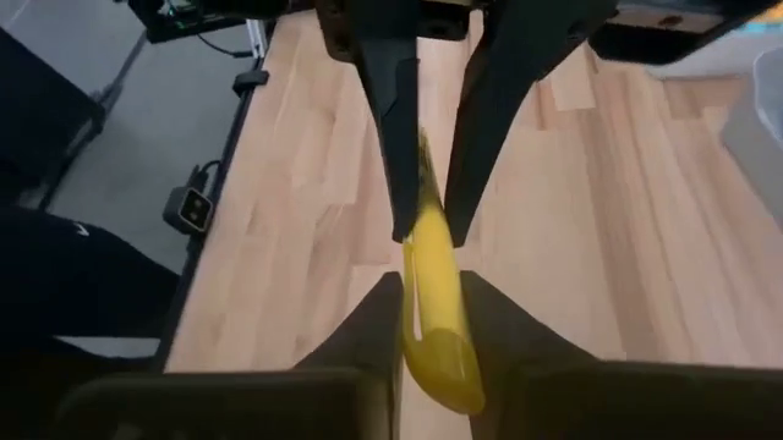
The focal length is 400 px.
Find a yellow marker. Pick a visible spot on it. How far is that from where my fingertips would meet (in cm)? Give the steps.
Where the fingertips would meet: pixel (426, 289), depth ≈ 10.9 cm
Yellow marker: pixel (442, 361), depth ≈ 7.6 cm
Ahead = object depth − fingertip depth = 7.6 − 10.9 = -3.3 cm
Right of the fingertips ≈ 0.0 cm
Down from the fingertips ≈ 0.8 cm
Straight-line distance = √(ahead² + right² + down²) = √((-3.3)² + 0.0² + 0.8²) = 3.4 cm
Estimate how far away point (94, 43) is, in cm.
272.4
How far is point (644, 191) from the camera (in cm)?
38.1
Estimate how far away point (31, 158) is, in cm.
193.1
